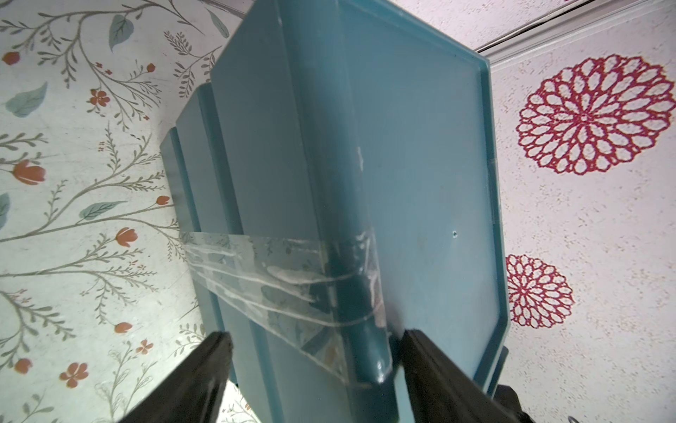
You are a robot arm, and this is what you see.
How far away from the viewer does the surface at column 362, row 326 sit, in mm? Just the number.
69
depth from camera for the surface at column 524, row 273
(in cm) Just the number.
58.2
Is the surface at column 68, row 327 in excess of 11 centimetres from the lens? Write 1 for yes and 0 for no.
1
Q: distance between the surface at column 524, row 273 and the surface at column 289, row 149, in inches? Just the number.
29.1
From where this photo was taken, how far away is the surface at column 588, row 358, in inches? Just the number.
20.3
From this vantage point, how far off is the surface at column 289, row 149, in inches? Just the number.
2.9
